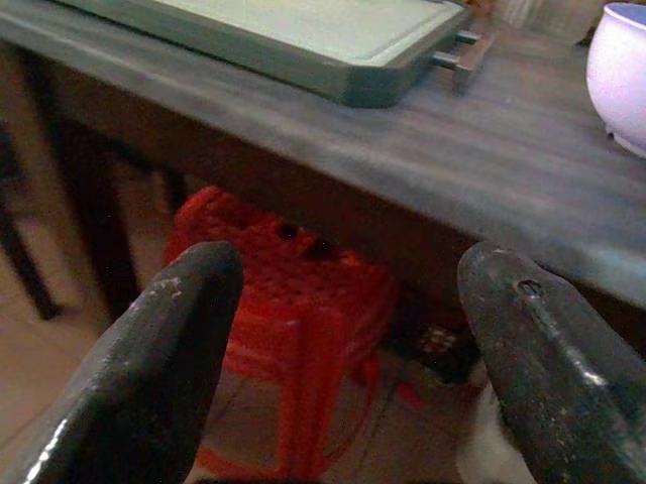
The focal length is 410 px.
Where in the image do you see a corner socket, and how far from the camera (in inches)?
I don't see the corner socket anywhere in the frame.
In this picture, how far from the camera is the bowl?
8.2 in
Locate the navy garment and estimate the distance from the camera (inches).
This image doesn't seem to have a navy garment in it.
